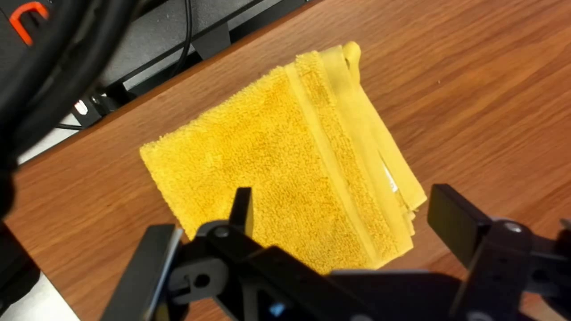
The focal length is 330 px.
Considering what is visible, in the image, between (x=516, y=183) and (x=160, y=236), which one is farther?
(x=516, y=183)

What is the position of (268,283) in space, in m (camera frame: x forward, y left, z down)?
(0.084, 0.005, 0.031)

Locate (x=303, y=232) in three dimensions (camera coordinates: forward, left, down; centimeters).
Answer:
(23.9, -1.1, 5.2)

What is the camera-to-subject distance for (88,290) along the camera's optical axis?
258 mm

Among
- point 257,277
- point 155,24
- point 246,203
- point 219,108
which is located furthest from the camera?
point 155,24

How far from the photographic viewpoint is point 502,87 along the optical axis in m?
0.281

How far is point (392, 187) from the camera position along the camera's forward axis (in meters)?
0.247

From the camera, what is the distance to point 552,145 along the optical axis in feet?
0.966

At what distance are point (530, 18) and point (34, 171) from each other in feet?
1.347

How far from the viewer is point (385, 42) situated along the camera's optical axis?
0.859 feet

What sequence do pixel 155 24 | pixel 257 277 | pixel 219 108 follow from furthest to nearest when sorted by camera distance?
1. pixel 155 24
2. pixel 219 108
3. pixel 257 277

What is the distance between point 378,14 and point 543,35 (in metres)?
0.147

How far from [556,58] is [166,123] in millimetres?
332

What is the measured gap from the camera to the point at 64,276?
0.834 ft

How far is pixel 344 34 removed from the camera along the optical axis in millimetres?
256

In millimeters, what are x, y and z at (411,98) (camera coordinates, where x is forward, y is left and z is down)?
(271, -103, -52)

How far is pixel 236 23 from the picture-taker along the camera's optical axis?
0.946 feet

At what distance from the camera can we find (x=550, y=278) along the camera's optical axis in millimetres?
112

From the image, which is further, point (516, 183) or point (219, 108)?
point (516, 183)

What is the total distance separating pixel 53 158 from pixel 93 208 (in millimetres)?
46

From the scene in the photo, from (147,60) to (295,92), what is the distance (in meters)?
0.149

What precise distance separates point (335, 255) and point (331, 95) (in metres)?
0.118

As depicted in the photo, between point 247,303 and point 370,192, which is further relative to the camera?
point 370,192
